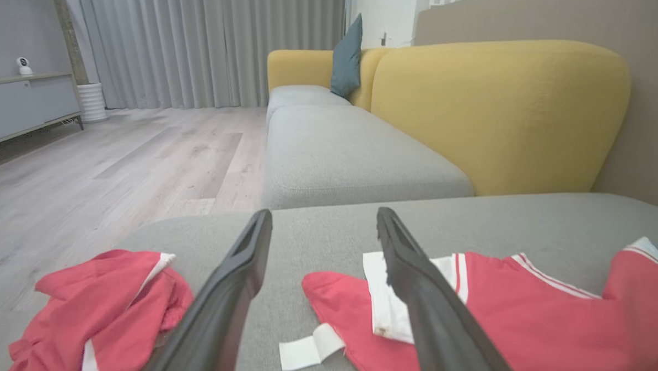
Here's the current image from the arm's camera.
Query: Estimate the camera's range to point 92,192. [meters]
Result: 1.30 metres.
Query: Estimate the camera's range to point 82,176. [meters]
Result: 1.46 metres.
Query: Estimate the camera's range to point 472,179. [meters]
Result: 0.80 metres.
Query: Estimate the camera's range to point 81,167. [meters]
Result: 1.59 metres.
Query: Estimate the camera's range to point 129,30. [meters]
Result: 3.07 metres.
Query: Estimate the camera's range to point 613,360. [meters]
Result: 0.20 metres.
